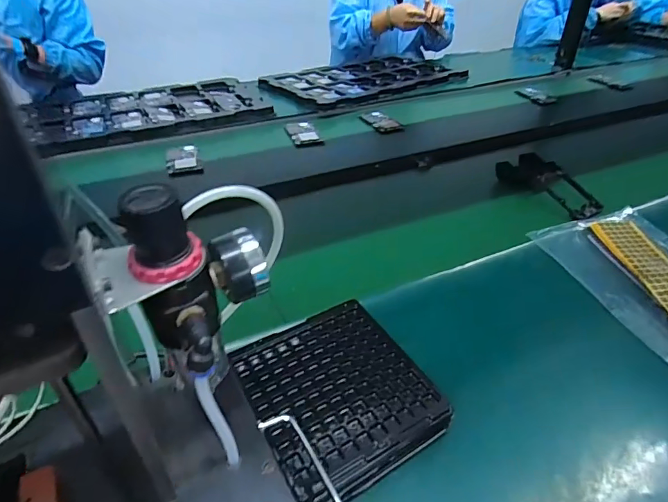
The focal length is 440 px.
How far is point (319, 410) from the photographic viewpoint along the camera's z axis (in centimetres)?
39.2

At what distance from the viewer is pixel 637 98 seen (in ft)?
5.86

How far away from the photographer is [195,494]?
0.27 m

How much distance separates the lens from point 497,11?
2328 millimetres

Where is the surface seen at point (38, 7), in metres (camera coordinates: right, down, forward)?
(-0.762, -0.627, 1.142)

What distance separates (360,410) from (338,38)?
1.50 meters

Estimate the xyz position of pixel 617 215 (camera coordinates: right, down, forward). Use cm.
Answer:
(44.0, -5.4, 68.8)

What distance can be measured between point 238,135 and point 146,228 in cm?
81.8

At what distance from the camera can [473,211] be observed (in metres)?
0.80

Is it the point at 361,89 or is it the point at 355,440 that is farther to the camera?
the point at 361,89

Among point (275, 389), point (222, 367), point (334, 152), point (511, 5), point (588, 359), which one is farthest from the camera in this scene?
point (511, 5)

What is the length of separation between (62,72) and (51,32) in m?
0.10

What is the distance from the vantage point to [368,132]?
1.01m

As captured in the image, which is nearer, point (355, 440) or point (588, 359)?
point (355, 440)

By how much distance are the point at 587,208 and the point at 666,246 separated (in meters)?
0.13

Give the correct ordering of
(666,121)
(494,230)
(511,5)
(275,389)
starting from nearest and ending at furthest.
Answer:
1. (275,389)
2. (494,230)
3. (666,121)
4. (511,5)

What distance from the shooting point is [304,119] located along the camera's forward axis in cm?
105.0

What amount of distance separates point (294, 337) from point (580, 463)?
0.29 meters

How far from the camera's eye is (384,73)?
1.34 metres

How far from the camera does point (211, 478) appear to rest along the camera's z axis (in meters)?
0.28

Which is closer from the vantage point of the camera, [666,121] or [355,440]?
[355,440]

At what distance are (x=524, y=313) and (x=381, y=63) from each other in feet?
3.68

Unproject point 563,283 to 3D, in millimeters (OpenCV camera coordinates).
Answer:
(304, 44, 588)
